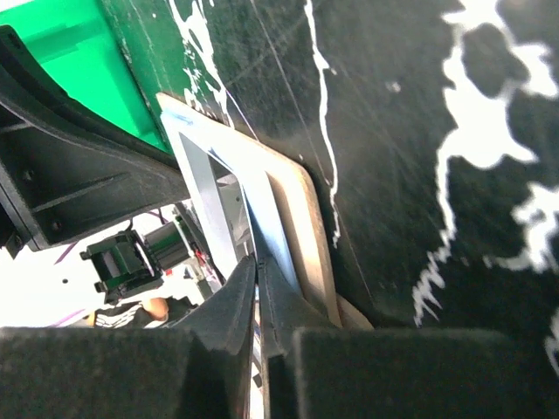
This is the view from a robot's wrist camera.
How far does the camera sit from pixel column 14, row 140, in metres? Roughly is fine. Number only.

0.17

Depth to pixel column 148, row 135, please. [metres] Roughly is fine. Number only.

0.31

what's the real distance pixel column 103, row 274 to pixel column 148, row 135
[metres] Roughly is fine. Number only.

0.25

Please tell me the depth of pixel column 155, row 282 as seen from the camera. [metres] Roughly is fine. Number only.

0.51

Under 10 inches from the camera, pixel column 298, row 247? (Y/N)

Y

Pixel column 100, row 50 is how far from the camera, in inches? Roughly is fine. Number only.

11

